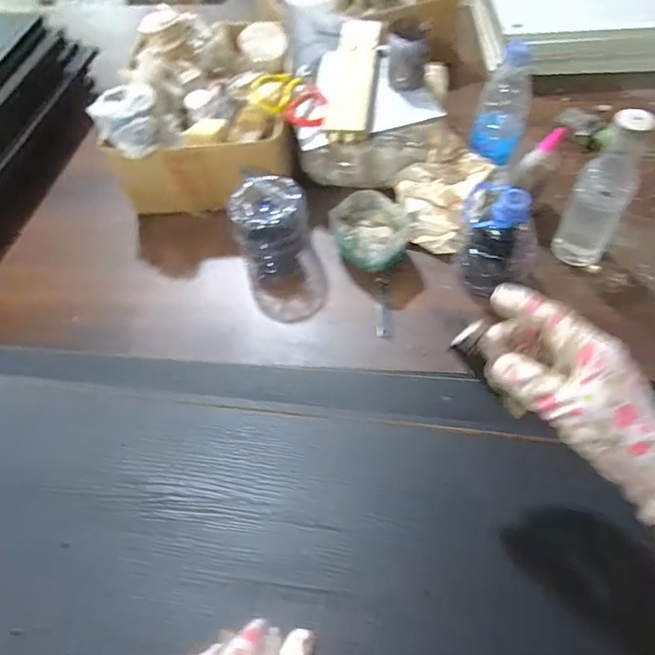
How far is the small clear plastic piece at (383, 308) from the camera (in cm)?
67.0
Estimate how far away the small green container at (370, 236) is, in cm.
69.5
